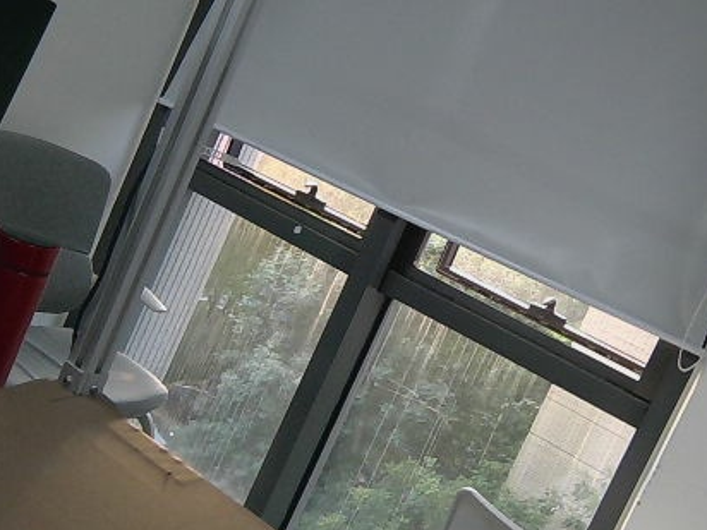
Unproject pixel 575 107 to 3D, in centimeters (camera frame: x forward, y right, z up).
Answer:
(194.0, 55.6, 39.7)

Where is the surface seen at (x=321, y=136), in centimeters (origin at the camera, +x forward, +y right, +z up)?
(224.3, -8.8, 36.3)

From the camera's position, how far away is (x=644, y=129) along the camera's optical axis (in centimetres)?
185.8

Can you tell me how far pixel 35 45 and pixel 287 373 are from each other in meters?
1.66

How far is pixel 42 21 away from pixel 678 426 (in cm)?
134.6

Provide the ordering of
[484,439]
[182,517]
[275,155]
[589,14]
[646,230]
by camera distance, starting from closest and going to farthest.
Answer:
[182,517], [646,230], [589,14], [484,439], [275,155]

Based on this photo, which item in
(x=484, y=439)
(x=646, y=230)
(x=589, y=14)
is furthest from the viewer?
(x=484, y=439)

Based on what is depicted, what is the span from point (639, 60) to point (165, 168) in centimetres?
147.2

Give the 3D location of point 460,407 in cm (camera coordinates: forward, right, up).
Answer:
(217.2, 29.6, -39.4)

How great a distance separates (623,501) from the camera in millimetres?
1824

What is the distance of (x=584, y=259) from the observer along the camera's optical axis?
188.4 cm

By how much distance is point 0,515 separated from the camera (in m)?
0.58

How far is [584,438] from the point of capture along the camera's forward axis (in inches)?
78.52

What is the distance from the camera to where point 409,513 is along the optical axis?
221.5cm

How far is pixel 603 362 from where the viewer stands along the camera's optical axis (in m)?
1.97

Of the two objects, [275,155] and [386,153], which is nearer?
[386,153]

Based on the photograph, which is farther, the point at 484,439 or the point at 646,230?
the point at 484,439

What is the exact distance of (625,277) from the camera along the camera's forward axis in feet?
6.02

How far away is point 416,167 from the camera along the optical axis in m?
2.11

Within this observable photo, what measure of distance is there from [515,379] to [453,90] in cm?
79.5

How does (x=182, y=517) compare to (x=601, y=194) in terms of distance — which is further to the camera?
(x=601, y=194)

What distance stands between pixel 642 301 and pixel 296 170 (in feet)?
3.86

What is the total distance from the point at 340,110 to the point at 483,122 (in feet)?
1.38
